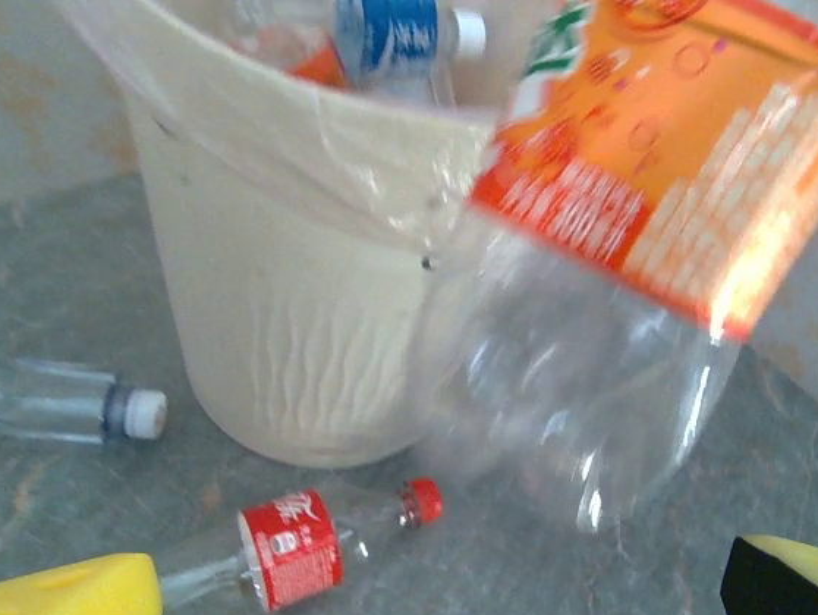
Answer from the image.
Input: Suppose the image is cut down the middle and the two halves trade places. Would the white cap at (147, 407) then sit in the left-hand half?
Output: no
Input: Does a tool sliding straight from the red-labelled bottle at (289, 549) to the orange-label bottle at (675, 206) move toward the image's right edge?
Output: yes
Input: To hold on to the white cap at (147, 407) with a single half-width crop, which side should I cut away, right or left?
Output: right
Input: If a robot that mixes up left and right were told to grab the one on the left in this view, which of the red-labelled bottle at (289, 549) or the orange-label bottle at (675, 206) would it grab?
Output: the orange-label bottle
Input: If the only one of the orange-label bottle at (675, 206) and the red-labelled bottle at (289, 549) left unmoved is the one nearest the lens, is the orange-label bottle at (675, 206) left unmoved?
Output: yes
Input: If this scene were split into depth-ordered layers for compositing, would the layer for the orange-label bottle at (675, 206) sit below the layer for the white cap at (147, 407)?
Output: no
